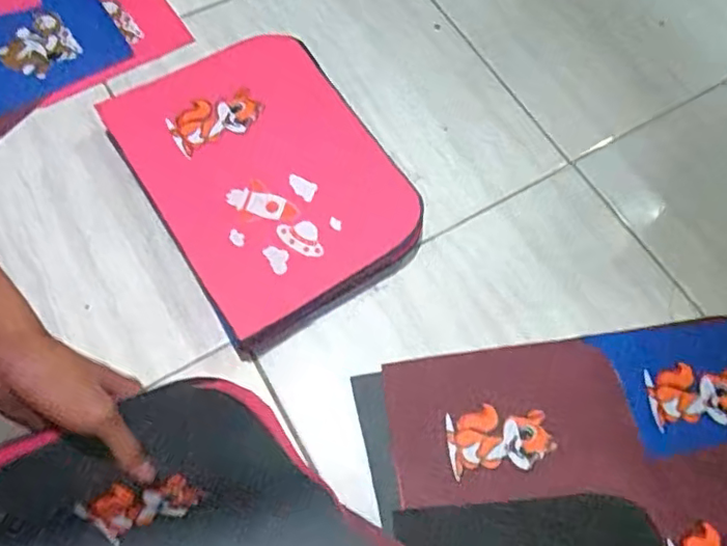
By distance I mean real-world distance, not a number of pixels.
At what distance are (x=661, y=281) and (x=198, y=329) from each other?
18.72 inches

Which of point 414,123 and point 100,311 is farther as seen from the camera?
point 414,123

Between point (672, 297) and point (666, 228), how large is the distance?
0.597 feet

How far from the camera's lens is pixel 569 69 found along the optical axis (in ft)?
3.06

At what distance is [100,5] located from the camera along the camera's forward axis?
783mm

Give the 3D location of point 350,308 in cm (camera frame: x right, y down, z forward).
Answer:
(-1.3, 3.5, 59.8)

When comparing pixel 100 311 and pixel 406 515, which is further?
pixel 100 311

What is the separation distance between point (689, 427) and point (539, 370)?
0.470ft

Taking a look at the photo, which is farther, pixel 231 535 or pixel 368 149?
pixel 368 149

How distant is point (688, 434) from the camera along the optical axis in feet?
1.82

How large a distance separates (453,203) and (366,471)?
0.954 feet

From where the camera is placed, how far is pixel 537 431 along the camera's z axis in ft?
1.80

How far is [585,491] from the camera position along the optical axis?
0.53 meters

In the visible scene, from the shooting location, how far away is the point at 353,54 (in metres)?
0.77

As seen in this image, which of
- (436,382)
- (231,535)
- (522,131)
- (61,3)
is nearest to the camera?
(231,535)

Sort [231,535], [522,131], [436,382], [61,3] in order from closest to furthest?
[231,535], [436,382], [522,131], [61,3]

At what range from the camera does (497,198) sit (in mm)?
661

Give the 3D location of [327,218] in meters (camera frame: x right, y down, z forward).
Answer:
(-0.035, -0.053, 0.593)

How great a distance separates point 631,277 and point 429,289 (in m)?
0.21

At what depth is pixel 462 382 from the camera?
564mm

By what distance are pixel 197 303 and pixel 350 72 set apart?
35.6cm

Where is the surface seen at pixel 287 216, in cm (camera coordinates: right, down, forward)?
(-7.4, -5.5, 59.5)

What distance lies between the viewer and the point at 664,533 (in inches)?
20.27
